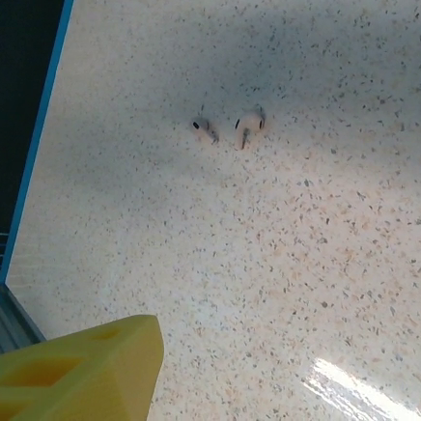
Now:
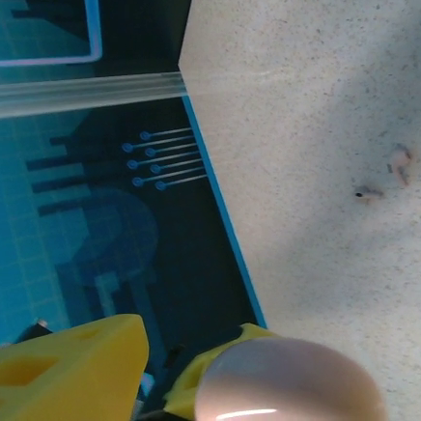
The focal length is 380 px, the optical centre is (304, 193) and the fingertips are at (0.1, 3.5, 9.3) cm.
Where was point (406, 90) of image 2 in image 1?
[301, 67]
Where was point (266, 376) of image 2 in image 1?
out of view
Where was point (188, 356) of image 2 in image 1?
out of view
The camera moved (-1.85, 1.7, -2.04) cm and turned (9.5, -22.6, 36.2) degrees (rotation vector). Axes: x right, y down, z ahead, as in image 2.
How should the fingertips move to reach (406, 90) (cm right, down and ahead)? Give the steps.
Match in image 1: (301, 67)
Lens distortion: small, but the point shifts too little to triangulate reliably
Estimated depth ≈ 27.8 cm
Right of the camera = (x - centre x) · depth / focal length = (406 - 304) · 27.8 / 380 = 7.5 cm
Down from the camera = (y - centre y) · depth / focal length = (90 - 193) · 27.8 / 380 = -7.5 cm
Offset = (right, down, depth) - fingertips = (7.5, -7.5, 27.8) - (0.1, 3.5, 9.3) = (7.4, -11.0, 18.5) cm
Would the fingertips close on that exact spot? no
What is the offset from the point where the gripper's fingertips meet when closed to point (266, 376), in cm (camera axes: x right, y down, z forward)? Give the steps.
Match in image 1: out of view, so can't triangulate
Estimated depth ≈ 8.4 cm
Right of the camera = (x - centre x) · depth / focal length = (266 - 304) · 8.4 / 380 = -0.8 cm
Down from the camera = (y - centre y) · depth / focal length = (376 - 193) · 8.4 / 380 = 4.0 cm
Offset = (right, down, depth) - fingertips = (-0.8, 4.0, 8.4) - (0.1, 3.5, 9.3) = (-0.9, 0.5, -0.9) cm
Would the fingertips close on that exact spot? yes
